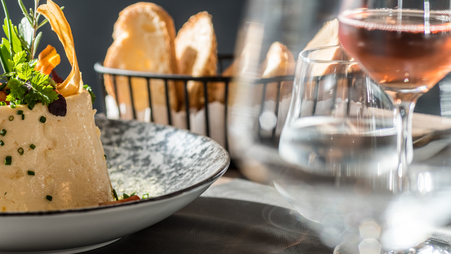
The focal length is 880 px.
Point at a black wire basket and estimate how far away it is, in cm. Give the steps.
Position in the image: (205, 82)
Edge pixels: (98, 84), (285, 110)
Size in pixels = sqrt((285 - 98)^2 + (110 - 84)^2) = 189 px
Physical size ≈ 13.9 cm
Depth = focal length * physical size / size in pixels = 880 * 13.9 / 189 = 64.7 cm
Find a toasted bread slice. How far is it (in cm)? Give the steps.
Position in the image: (143, 55)
Edge pixels: (137, 116), (144, 2)
Size in pixels = sqrt((144 - 137)^2 + (116 - 2)^2) = 114 px
Physical size ≈ 9.5 cm
Depth = focal length * physical size / size in pixels = 880 * 9.5 / 114 = 73.3 cm
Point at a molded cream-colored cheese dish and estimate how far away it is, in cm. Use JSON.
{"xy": [17, 166], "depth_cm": 50.1}
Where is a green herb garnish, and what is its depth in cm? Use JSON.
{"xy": [15, 35], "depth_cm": 54.4}
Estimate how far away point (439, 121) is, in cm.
33.4
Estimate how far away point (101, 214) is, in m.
0.43
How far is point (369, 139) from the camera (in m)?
0.33
